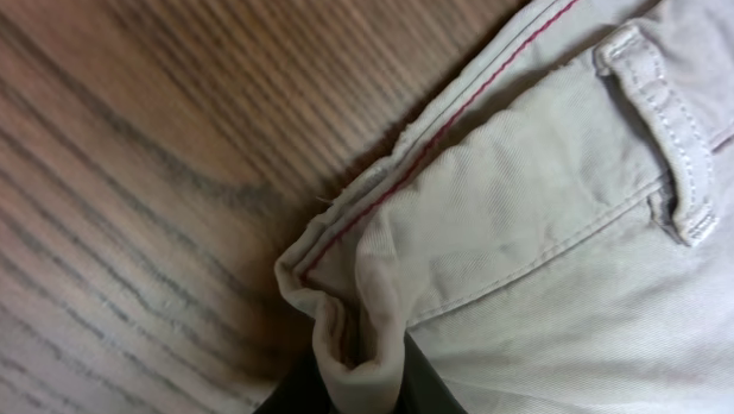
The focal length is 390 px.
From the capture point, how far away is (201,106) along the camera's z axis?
0.086 metres

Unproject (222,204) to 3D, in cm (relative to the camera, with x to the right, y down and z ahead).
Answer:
(-3.4, -0.1, 9.0)

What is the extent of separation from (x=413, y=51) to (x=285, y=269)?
0.198ft

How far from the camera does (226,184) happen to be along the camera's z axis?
8.9 cm

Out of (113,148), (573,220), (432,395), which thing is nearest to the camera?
(432,395)

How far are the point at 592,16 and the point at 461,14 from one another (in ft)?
0.118

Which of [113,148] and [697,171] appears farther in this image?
[697,171]

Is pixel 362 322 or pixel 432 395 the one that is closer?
pixel 432 395

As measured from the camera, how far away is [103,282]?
8.7cm

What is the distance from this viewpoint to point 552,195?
0.339 feet

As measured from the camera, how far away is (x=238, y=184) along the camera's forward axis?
90 mm

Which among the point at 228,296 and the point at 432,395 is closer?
the point at 432,395

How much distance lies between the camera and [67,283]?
8.6 centimetres

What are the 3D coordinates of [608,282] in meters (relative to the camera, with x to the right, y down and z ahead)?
(0.070, 0.022, 0.111)

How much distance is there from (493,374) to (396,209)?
2.20 inches

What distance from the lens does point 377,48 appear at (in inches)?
3.56

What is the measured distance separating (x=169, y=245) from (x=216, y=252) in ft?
0.035

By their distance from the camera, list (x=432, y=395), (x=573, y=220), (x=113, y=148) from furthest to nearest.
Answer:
(x=573, y=220), (x=113, y=148), (x=432, y=395)

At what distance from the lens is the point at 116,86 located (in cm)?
8.2

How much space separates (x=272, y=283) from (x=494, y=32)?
0.271ft

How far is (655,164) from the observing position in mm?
107

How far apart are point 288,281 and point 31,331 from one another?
58 millimetres

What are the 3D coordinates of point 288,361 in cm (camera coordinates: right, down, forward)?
(-2.0, 3.9, 9.8)
